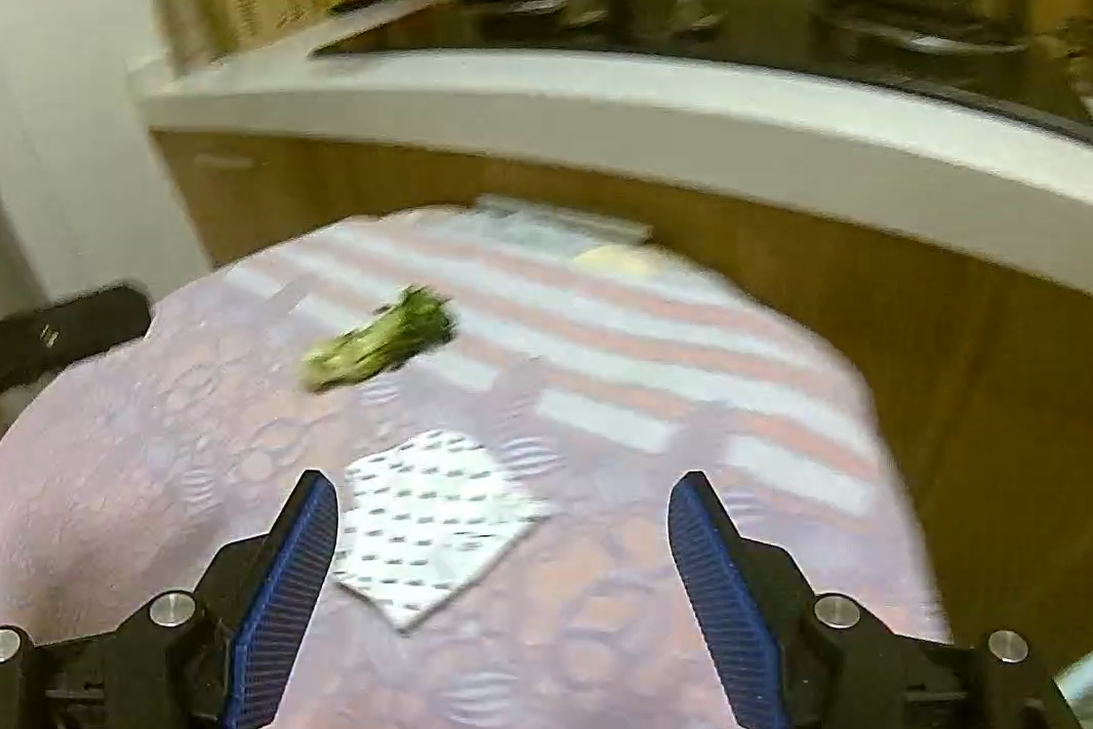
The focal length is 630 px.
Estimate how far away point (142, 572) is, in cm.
27.1
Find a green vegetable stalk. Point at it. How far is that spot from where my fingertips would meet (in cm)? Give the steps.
Where the fingertips would meet: pixel (513, 507), depth ≈ 12.9 cm
Green vegetable stalk: pixel (414, 325), depth ≈ 35.4 cm
Ahead = object depth - fingertip depth = 35.4 - 12.9 = 22.5 cm
Right of the fingertips ≈ -5.3 cm
Down from the fingertips ≈ -4.1 cm
Total distance = sqrt(ahead^2 + right^2 + down^2) = sqrt(22.5^2 + (-5.3)^2 + (-4.1)^2) = 23.5 cm
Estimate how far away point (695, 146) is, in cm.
33.9
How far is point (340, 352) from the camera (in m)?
0.347
